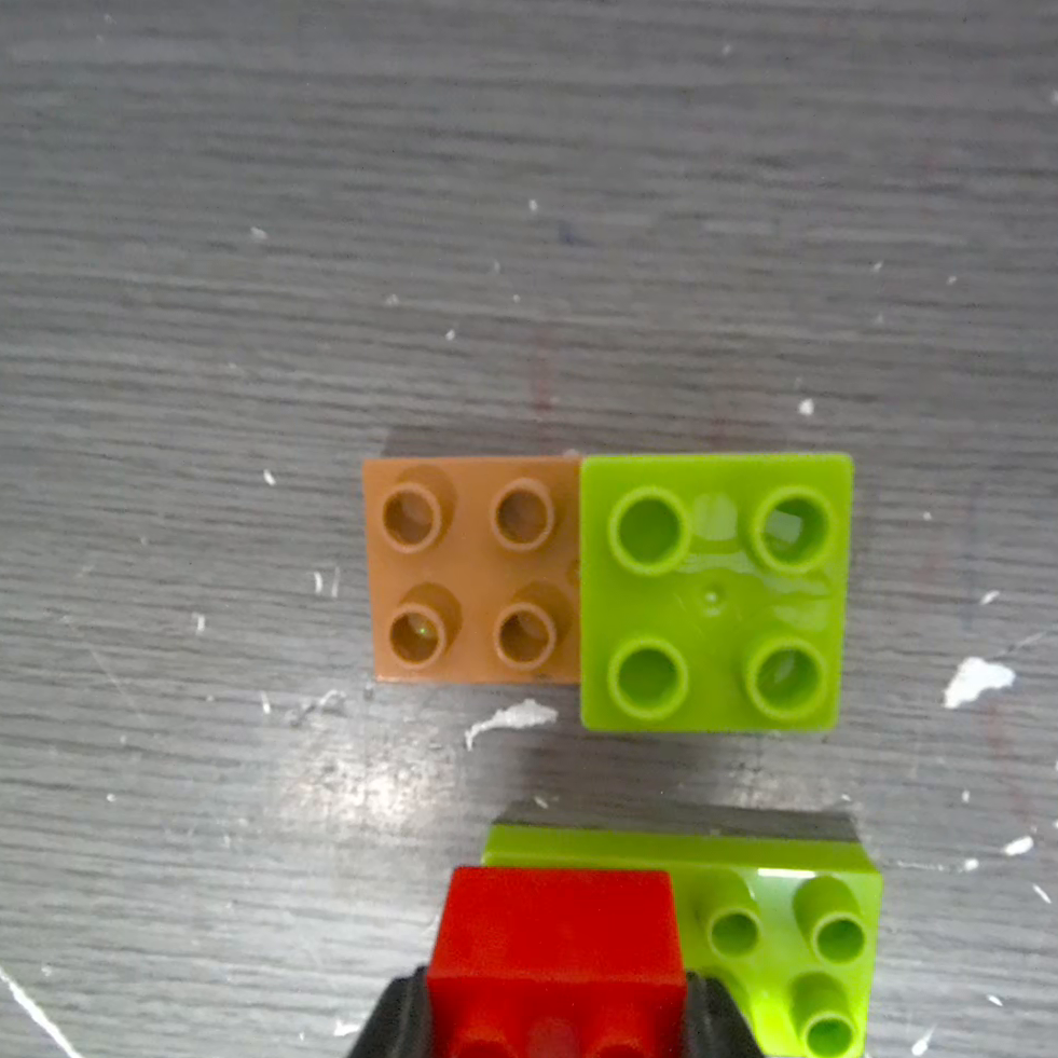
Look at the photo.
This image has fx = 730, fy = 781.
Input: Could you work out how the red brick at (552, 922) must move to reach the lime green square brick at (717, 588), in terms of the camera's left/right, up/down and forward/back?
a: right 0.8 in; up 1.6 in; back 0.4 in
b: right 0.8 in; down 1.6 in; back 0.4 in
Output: a
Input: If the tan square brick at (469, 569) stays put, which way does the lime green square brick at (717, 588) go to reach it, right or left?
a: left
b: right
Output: a
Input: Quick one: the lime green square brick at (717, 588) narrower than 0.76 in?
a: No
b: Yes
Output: a
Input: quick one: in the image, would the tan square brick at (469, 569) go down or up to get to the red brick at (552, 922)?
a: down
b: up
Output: a
